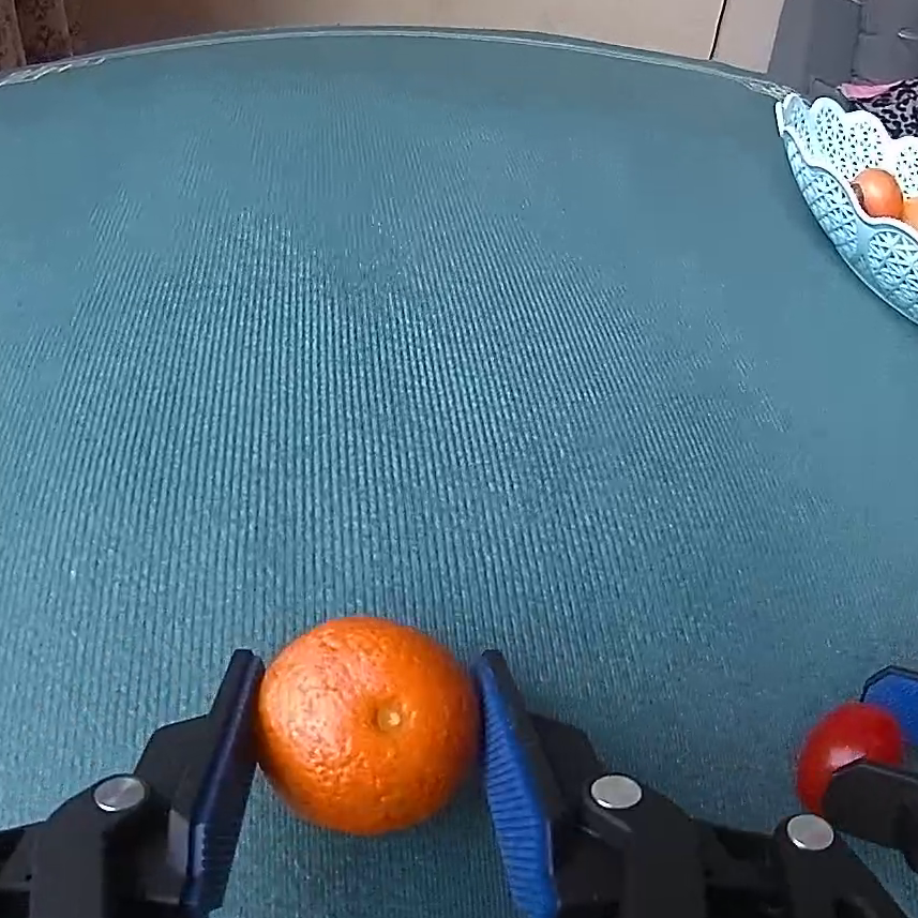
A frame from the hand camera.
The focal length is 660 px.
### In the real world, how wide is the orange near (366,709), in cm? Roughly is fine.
Approx. 4 centimetres.

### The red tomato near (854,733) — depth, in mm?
Approx. 109 millimetres.

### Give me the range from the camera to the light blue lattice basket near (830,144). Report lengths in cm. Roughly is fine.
Approx. 29 centimetres.

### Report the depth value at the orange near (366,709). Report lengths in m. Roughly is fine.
Approx. 0.10 metres.

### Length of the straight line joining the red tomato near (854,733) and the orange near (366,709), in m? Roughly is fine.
Approx. 0.11 metres.

